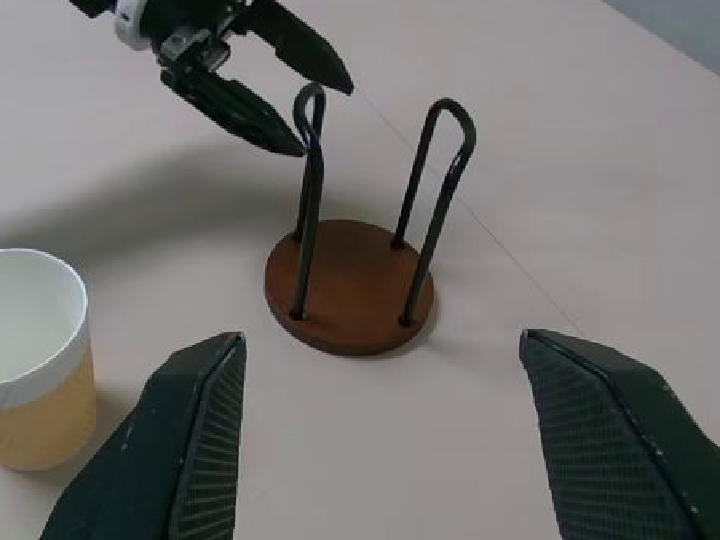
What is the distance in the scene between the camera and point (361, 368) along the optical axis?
352 mm

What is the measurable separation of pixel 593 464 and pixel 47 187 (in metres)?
0.41

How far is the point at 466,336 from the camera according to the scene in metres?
0.38

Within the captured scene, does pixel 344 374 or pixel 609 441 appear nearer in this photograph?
pixel 609 441

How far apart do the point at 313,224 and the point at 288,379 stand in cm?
8.5

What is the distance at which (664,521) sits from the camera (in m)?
0.06

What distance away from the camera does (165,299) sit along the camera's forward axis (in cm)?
36.0

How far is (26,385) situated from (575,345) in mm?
214

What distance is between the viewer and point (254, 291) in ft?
1.23

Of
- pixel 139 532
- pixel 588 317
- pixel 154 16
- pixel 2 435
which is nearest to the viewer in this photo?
pixel 139 532

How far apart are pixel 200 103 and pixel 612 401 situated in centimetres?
30.7

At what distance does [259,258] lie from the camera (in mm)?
393

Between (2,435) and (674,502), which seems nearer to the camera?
(674,502)

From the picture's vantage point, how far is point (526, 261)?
42.7cm

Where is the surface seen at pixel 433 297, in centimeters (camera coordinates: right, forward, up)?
(4.5, 39.2, -1.7)

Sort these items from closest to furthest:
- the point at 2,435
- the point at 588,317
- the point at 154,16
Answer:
1. the point at 2,435
2. the point at 154,16
3. the point at 588,317

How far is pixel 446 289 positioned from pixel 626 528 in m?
0.33

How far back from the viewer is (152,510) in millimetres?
60

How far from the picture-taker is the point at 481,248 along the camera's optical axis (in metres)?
0.43

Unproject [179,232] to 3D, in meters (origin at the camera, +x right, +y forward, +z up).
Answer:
(-0.115, 0.397, 0.024)

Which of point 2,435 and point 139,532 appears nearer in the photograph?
point 139,532

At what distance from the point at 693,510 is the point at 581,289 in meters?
0.37

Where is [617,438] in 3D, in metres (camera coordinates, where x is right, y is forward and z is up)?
(0.029, 0.074, -0.019)
